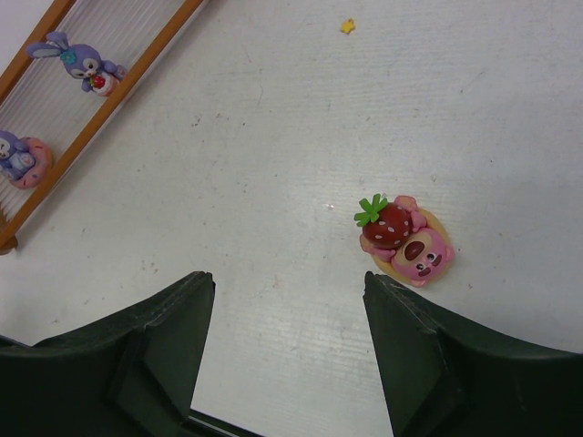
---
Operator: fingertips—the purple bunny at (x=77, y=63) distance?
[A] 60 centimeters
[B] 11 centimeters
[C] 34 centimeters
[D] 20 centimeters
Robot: C
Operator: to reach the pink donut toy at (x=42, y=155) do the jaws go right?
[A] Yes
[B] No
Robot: B
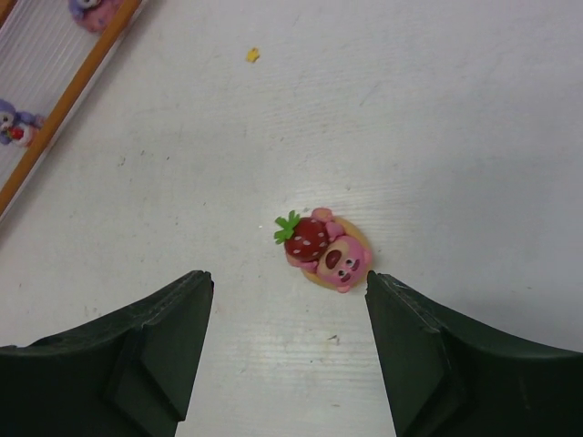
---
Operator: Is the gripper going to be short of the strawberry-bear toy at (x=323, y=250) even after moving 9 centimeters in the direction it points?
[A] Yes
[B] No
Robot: B
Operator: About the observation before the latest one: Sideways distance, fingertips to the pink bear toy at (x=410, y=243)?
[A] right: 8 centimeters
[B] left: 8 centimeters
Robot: A
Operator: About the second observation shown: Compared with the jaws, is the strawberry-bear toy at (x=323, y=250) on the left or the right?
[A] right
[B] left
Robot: A
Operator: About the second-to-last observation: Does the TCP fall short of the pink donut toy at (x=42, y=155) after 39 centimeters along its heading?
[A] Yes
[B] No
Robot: B
